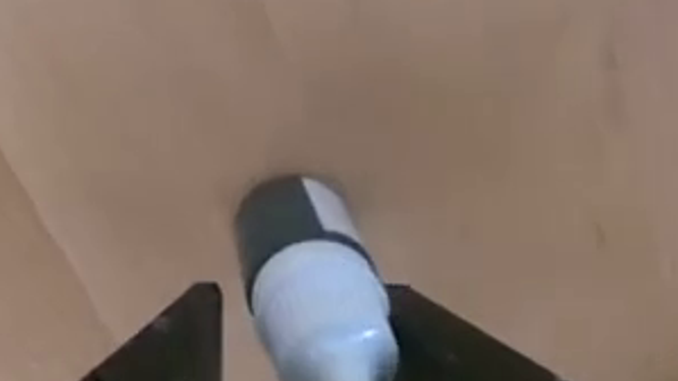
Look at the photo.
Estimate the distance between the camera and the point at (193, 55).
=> 10.8 cm, roughly.
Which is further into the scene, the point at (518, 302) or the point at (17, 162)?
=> The point at (518, 302) sits farther back.
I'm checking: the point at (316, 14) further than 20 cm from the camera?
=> no
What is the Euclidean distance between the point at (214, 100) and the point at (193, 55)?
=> Just about 0.7 cm.
